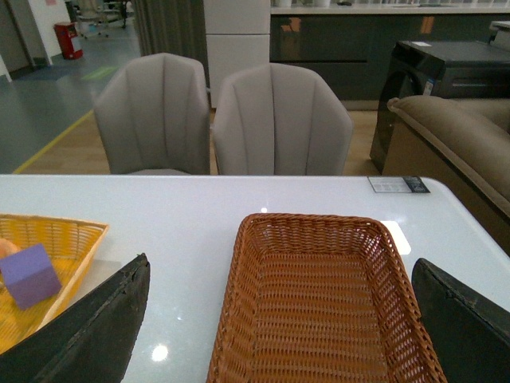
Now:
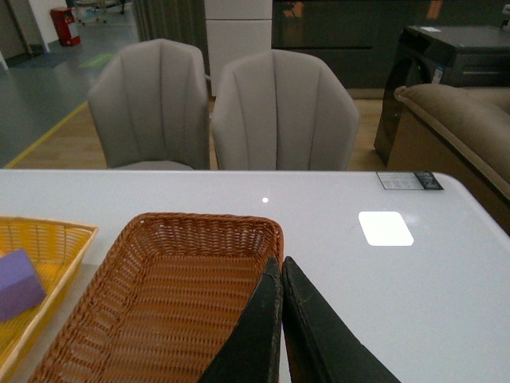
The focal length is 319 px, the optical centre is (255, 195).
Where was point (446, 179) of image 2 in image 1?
[433, 183]
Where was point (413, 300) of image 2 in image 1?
hidden
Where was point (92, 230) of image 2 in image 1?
[104, 227]
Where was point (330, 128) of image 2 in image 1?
[325, 137]
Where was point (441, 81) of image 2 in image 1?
[432, 93]
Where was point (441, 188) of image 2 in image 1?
[428, 191]
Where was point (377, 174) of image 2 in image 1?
[368, 178]
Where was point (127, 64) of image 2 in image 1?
[132, 76]
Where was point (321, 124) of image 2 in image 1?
[317, 133]
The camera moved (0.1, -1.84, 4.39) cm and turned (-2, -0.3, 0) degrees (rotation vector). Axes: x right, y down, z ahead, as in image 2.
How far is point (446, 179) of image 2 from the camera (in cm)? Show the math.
Match in image 1: (433, 183)
Lens distortion: small
Corrected for the turn = (433, 183) rotated by (2, 0.3, 0) degrees = (436, 172)
Shift in x = 436 - 446 = -10 px
Pixels from centre = 436 - 255 = 181 px
Depth = (focal length * move right - pixels from centre * move ahead) / shift = (319 * 0.1 - 181 * 4.39) / (-10) = (31.9 - 794.59) / (-10) = -762.69 / (-10) = 76.3 cm
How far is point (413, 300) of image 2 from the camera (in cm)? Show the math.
Match in image 1: hidden, so can't triangulate
Depth by eye ≈ 48.5 cm
